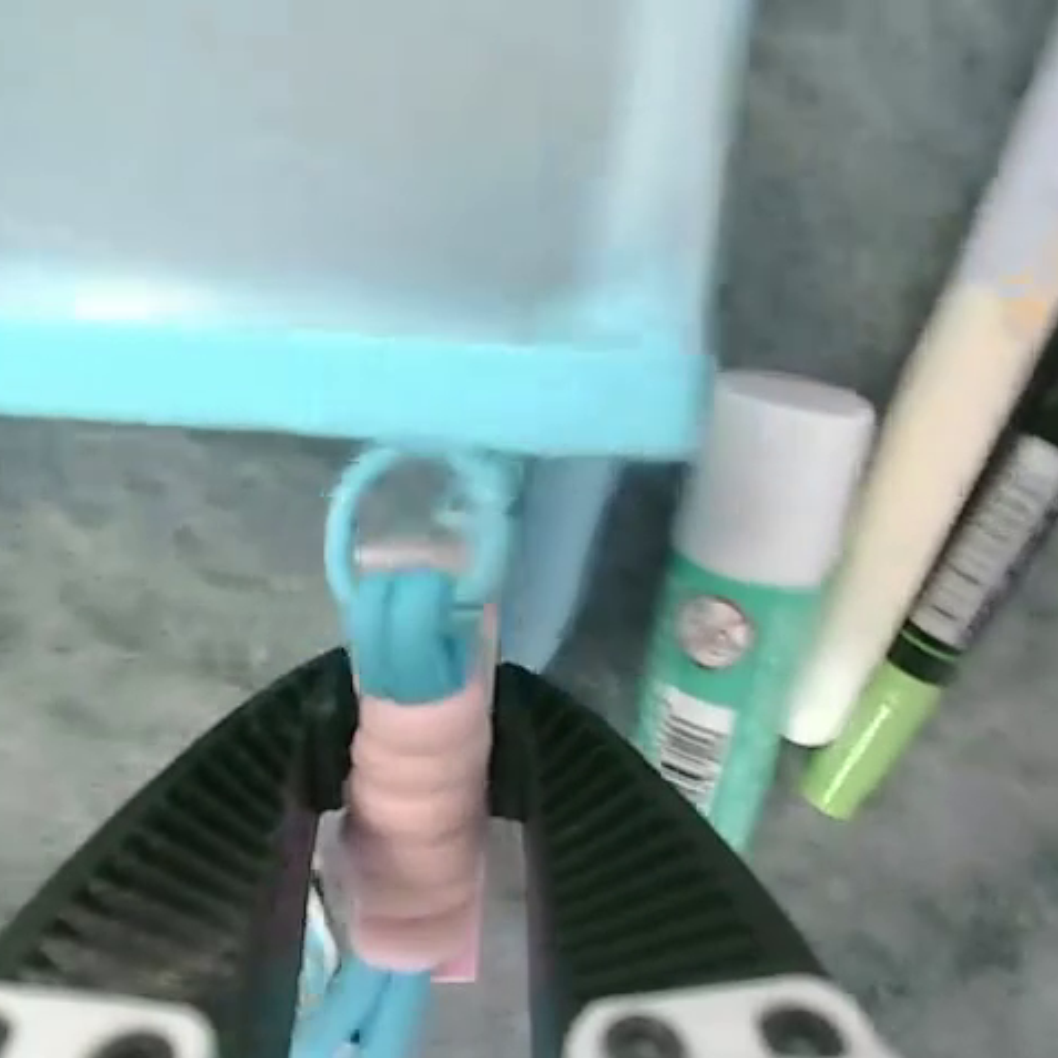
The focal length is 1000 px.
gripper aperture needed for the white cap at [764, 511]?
2.1 cm.
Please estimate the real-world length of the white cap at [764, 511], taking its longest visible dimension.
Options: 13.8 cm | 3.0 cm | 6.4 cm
3.0 cm
